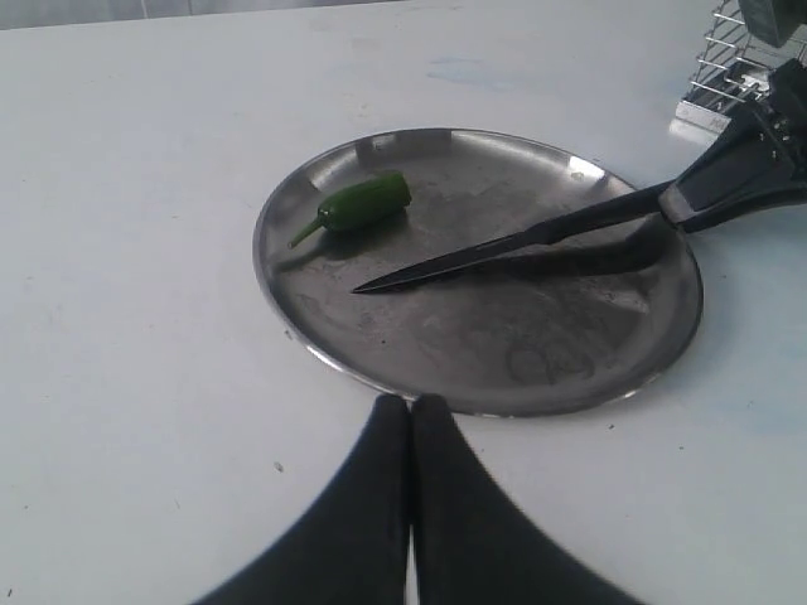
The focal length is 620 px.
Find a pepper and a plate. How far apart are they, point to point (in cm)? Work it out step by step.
Pepper: pixel (365, 201), depth ≈ 37.9 cm
Plate: pixel (505, 367), depth ≈ 30.3 cm
Difference in the image plane ≈ 11.6 cm
Depth difference = 37.9 - 30.3 = 7.6 cm
Distance = √(difference in the image plane² + depth difference²) = √(11.6² + 7.6²) = 13.9 cm
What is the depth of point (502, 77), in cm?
60.6
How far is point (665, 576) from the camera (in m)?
0.23
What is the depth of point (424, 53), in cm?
64.1
